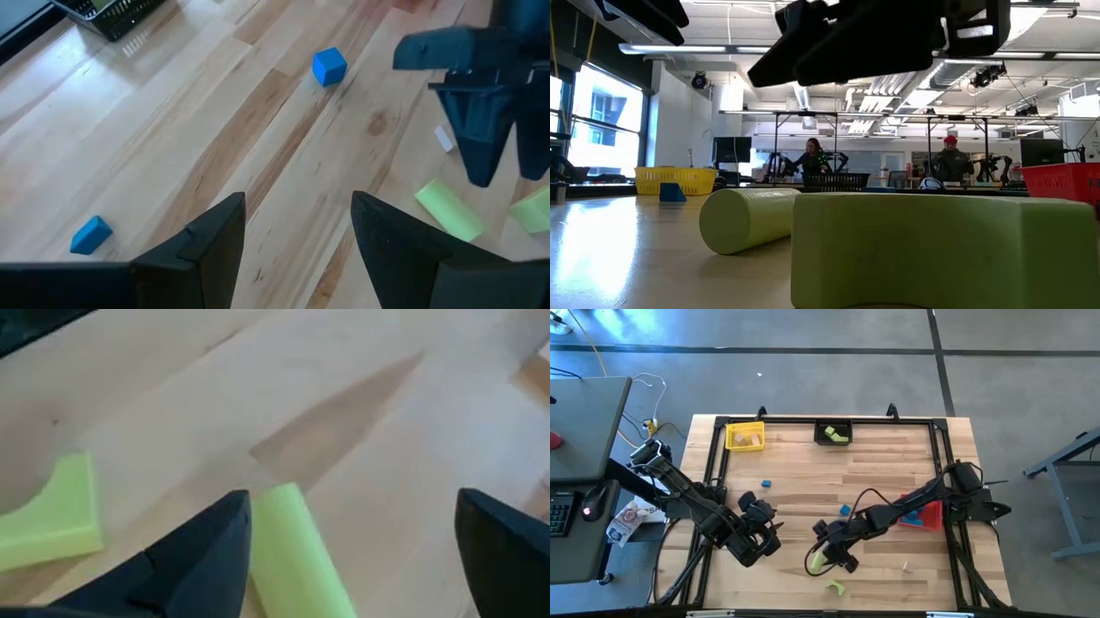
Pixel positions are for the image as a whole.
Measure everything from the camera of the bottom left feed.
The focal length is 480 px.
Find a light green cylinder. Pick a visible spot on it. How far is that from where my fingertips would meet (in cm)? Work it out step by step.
Where the fingertips would meet: pixel (361, 509), depth ≈ 10.9 cm
Light green cylinder: pixel (302, 567), depth ≈ 16.8 cm
Ahead = object depth − fingertip depth = 16.8 − 10.9 = 5.9 cm
Right of the fingertips ≈ -1.5 cm
Down from the fingertips ≈ 3.0 cm
Distance = √(ahead² + right² + down²) = √(5.9² + (-1.5)² + 3.0²) = 6.8 cm
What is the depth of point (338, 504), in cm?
21.2
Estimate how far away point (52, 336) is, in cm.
21.8
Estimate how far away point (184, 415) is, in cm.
21.5
